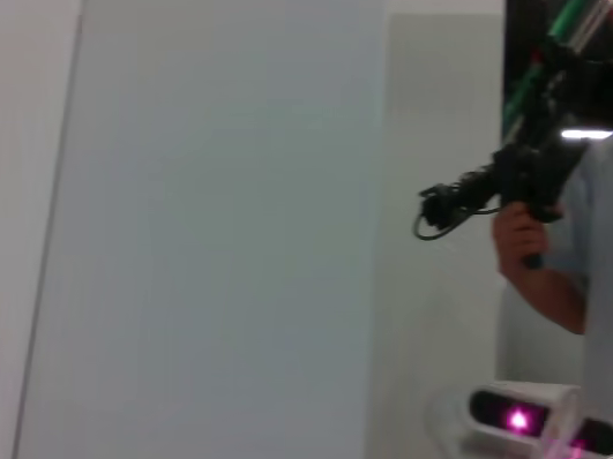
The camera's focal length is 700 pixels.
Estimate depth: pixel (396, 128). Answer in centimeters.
About 190.0cm.
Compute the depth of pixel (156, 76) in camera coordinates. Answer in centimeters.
About 86.4cm.
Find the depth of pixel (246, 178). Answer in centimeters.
About 83.8cm.
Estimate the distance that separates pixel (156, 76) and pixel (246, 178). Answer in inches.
About 6.8in.
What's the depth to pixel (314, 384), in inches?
About 31.0in.
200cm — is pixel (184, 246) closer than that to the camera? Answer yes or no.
Yes.
